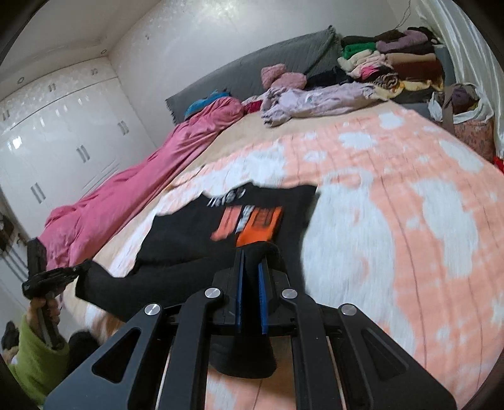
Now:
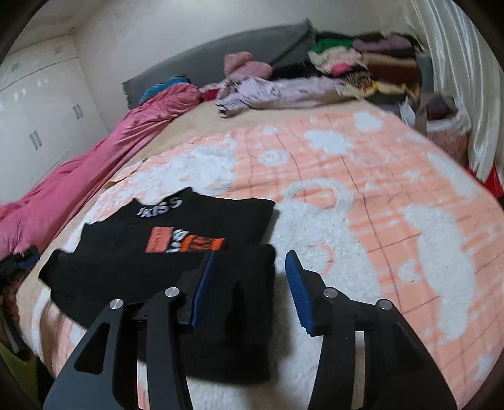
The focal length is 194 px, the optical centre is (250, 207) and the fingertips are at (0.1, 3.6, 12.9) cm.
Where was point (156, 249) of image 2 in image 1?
[228, 223]
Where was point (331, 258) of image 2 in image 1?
[357, 217]
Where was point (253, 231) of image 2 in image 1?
[301, 207]
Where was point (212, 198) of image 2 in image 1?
[268, 188]
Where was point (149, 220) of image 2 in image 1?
[218, 208]
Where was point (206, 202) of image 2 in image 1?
[264, 192]
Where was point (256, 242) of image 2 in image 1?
[303, 214]
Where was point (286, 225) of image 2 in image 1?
[325, 200]
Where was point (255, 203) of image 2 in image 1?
[302, 188]
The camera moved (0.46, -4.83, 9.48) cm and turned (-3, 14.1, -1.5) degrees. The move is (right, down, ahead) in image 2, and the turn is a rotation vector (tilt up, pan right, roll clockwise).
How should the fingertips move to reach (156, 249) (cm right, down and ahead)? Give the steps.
Same point in image 1: (228, 223)
Lens distortion: too large to triangulate
Depth ~ 23.9 cm
Right of the camera ~ -12.9 cm
Down from the camera ~ 5.8 cm
Offset = (right, down, depth) - fingertips = (-12.9, 5.8, 23.9) - (0.1, 3.6, 12.9) = (-13.0, 2.2, 11.0) cm
Between the fingers? no
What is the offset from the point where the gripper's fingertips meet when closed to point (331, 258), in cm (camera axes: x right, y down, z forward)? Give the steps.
Same point in image 1: (357, 217)
Lens distortion: significant, but it mostly cancels in the depth
Without the rotation = (357, 217) rotated by (3, -14.1, 1.5) degrees = (301, 208)
Parallax in y = 208 - 258 = -50 px
Pixels from centre = 208 - 207 = 1 px
Depth = (focal length * move down - pixels from centre * move ahead) / parallax = (194 * (-4.83) - 1 * 9.48) / (-50) = (-937.02 - 9.48) / (-50) = -946.5 / (-50) = 18.9 cm
Right of the camera ~ 8.6 cm
Down from the camera ~ 5.5 cm
Offset = (right, down, depth) - fingertips = (8.6, 5.5, 18.9) - (0.1, 3.6, 12.9) = (8.5, 1.9, 6.0) cm
Between the fingers? no
